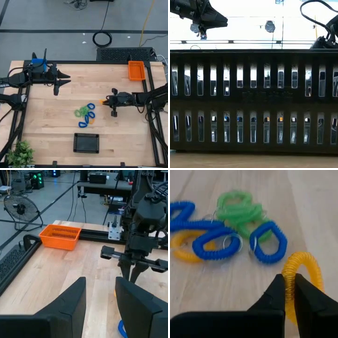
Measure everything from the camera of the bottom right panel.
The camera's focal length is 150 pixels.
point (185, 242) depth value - 20.3 cm
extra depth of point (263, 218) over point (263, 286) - 5.5 cm
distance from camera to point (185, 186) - 27.7 cm
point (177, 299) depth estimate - 16.0 cm
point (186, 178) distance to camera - 29.1 cm
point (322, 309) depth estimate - 5.6 cm
